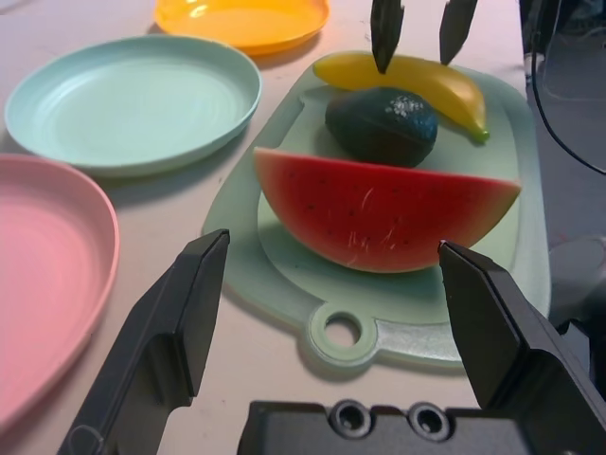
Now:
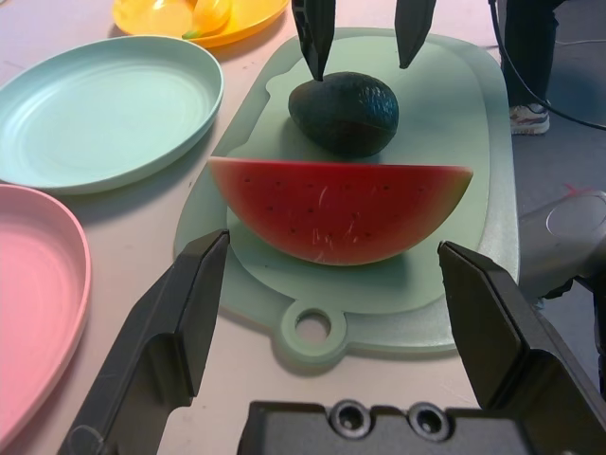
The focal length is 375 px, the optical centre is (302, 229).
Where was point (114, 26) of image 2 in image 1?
[154, 24]
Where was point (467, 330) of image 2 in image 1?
on the gripper
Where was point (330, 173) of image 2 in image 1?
[379, 176]
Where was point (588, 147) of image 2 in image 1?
[587, 197]
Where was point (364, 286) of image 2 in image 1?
[395, 296]
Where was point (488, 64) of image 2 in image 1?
[516, 99]
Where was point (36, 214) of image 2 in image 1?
[63, 192]
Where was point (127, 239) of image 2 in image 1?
[152, 227]
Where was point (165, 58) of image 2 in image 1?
[202, 59]
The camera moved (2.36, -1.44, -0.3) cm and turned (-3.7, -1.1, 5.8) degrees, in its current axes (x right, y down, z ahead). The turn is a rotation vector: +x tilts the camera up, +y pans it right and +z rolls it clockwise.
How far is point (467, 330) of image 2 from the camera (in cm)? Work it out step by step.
In image 1: it moves with the camera, so can't triangulate
Depth by eye ≈ 10.4 cm
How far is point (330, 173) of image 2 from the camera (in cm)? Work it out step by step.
In image 1: (379, 176)
Lens distortion: small
Without the rotation = (379, 176) rotated by (3.7, 1.1, -5.8) degrees = (380, 143)
Shift in x = 380 - 330 = 50 px
Pixels from centre = 380 - 302 = 78 px
Depth = (focal length * move right - pixels from centre * move ahead) / shift = (375 * 2.36 - 78 * (-0.3)) / 50 = (885 - (-23.4)) / 50 = 908.4 / 50 = 18.2 cm
